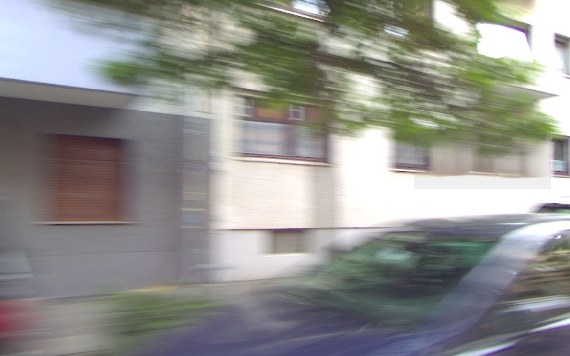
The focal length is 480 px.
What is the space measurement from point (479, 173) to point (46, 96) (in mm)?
9897

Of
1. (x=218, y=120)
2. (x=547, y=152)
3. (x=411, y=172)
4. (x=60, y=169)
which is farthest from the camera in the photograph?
(x=547, y=152)

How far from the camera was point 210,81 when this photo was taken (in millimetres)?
6819

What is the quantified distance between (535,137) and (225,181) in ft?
16.1

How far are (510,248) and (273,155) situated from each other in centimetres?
692

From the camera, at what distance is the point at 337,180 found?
9797 millimetres

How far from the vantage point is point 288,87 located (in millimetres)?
6553

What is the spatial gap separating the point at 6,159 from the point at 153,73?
8.47 feet

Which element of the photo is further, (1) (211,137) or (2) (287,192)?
(2) (287,192)

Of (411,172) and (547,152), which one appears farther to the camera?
(547,152)

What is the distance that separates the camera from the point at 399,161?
35.7ft

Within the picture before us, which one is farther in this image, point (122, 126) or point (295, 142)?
point (295, 142)

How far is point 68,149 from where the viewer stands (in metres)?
7.22

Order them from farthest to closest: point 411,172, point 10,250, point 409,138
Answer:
point 411,172 → point 409,138 → point 10,250

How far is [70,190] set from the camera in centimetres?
727

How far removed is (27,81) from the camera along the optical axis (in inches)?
230

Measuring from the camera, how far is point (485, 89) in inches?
207

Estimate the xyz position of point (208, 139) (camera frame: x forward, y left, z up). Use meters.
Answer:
(8.35, 1.33, 0.64)

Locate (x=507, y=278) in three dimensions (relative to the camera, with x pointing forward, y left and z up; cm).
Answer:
(231, -106, -47)

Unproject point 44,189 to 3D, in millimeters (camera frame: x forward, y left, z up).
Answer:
(7070, 3555, -168)

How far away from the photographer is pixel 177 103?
6709 millimetres

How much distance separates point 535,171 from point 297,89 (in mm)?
9670

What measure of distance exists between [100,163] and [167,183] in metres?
1.08
